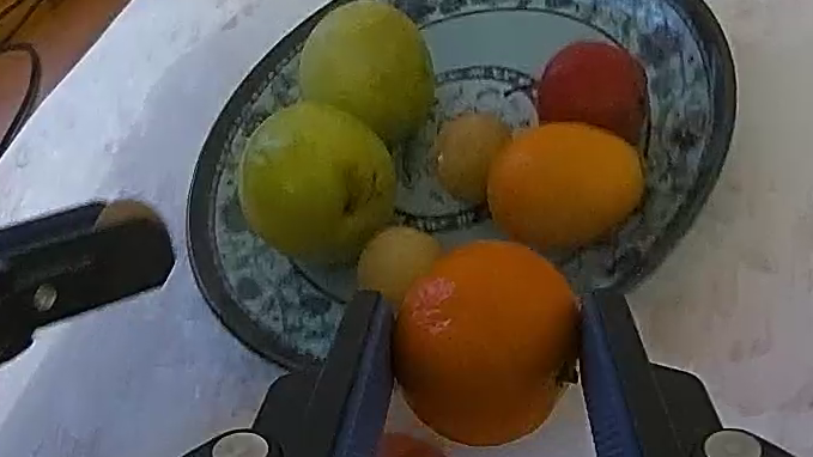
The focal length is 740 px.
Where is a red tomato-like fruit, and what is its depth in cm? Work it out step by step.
Pixel: (593, 81)
Edges: (543, 74), (646, 99)
Apparent span = √((646 - 543)² + (99 - 74)²) = 106 px
Real span ≈ 2.9 cm
Depth = focal length × real span / apparent span = 740 × 2.9 / 106 = 20.2 cm
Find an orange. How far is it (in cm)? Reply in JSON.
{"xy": [486, 330], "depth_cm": 11.4}
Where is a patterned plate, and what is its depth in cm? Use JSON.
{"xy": [492, 6], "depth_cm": 27.0}
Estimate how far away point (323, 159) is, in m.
0.19
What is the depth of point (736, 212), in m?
0.19
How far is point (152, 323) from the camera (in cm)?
22.3
